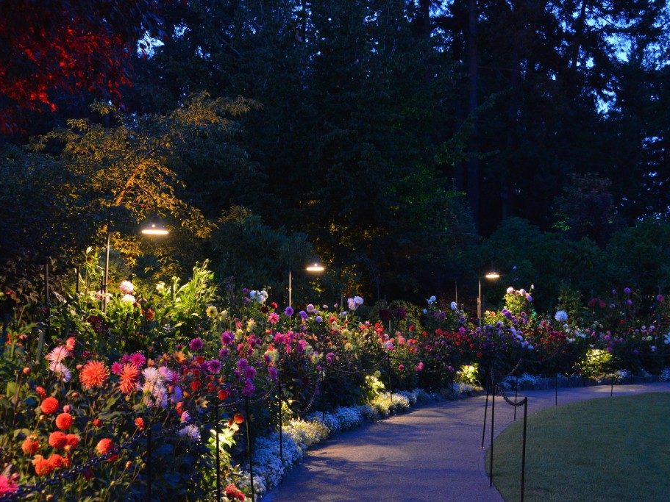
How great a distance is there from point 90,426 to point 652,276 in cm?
2038

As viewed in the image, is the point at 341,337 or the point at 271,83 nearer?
the point at 341,337

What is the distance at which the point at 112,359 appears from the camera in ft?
20.2

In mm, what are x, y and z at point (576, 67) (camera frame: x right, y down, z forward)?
(12345, -9343, 36475)

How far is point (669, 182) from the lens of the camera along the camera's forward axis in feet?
121

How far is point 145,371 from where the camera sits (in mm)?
4413

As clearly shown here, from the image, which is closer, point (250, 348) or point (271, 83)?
point (250, 348)

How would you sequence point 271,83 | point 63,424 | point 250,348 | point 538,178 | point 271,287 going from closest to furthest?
1. point 63,424
2. point 250,348
3. point 271,287
4. point 271,83
5. point 538,178

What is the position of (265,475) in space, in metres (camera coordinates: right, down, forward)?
(-0.64, 2.07, 6.58)

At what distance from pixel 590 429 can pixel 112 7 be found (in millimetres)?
7792

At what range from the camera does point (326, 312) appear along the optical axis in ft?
40.4

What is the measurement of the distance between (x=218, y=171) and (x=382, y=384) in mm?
10847

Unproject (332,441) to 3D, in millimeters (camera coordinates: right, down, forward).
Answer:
(-27, 2338, 8773)

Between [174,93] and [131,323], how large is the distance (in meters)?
21.7

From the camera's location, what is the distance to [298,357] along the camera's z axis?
30.9 ft

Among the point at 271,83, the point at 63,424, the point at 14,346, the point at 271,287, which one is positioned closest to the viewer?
the point at 63,424

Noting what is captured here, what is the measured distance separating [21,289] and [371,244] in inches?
508

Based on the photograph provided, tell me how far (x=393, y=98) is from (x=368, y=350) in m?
13.3

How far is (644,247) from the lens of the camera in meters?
21.4

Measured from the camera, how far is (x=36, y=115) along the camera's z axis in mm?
24276

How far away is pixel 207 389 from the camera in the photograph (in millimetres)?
5164

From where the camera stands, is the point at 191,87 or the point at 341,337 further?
the point at 191,87

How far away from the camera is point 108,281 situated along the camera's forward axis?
1016 centimetres
